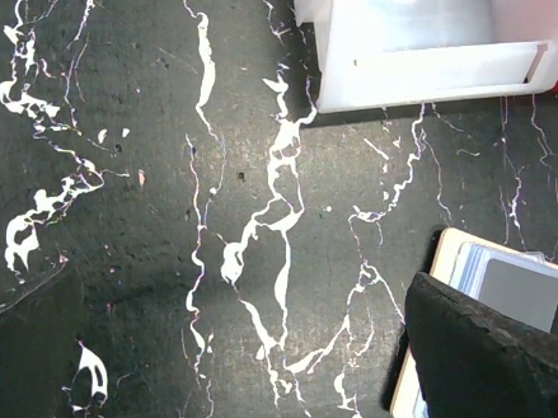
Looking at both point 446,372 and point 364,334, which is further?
point 364,334

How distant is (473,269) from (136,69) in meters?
0.202

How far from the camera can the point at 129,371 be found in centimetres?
27.3

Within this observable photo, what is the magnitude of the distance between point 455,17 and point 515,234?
4.85 inches

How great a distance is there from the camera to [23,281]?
0.266 m

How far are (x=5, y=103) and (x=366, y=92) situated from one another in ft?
0.582

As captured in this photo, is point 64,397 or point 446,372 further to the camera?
point 64,397

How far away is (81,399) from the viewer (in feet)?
0.882

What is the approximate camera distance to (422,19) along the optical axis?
0.301m

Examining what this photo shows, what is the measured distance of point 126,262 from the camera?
10.81 inches

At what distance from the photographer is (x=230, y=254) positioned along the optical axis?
0.283 meters

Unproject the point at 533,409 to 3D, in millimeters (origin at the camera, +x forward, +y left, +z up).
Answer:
(85, -38, -30)

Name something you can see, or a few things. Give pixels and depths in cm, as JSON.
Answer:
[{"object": "dark grey credit card", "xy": [524, 294], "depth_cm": 29.4}]

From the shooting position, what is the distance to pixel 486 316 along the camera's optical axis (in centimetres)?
10.9

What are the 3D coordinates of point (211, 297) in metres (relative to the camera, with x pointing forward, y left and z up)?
(0.281, 0.035, -0.046)

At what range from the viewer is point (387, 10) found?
298 millimetres

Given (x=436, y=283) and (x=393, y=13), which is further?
(x=393, y=13)

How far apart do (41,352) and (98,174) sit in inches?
6.61
